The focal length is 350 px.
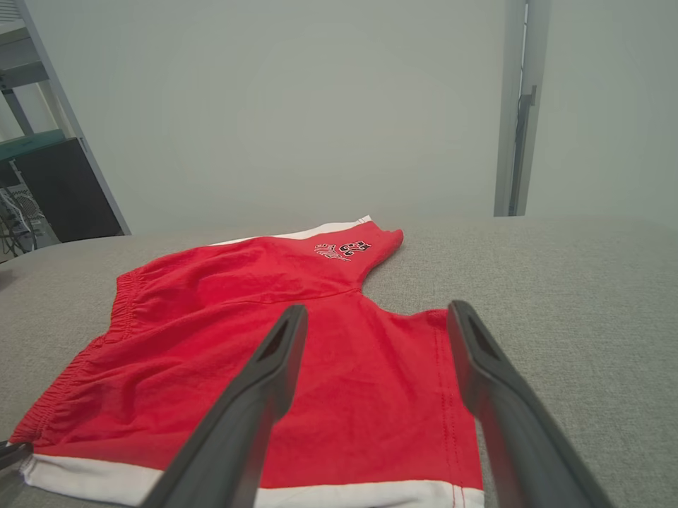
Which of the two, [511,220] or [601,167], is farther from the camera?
[601,167]

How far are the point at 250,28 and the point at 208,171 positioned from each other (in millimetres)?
312

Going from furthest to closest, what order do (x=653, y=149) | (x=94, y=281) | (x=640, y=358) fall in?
1. (x=653, y=149)
2. (x=94, y=281)
3. (x=640, y=358)

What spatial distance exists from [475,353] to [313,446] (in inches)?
5.97

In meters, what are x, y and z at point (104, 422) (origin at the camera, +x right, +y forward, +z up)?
(-0.153, 0.231, -0.111)

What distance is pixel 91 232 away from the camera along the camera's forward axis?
1675 mm

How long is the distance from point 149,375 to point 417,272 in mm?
240

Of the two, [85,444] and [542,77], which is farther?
[542,77]

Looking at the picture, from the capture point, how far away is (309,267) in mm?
362

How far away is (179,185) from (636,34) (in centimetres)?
96.0

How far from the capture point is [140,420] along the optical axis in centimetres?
23.6

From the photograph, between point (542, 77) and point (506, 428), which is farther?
point (542, 77)

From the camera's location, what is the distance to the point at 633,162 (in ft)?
2.062

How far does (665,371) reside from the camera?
0.198 metres

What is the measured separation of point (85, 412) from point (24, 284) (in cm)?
34.5

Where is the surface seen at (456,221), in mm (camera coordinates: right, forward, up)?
(158, 460, 43)

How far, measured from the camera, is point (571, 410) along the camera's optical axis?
0.189 metres

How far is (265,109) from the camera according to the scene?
2.500ft

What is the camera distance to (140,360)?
0.866 feet

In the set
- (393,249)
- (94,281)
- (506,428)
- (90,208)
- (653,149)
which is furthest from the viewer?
(90,208)

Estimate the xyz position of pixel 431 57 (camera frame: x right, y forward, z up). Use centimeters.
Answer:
(16.7, 64.4, 35.4)

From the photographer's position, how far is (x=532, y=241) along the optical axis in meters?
0.378

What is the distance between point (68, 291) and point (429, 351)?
1.375 ft
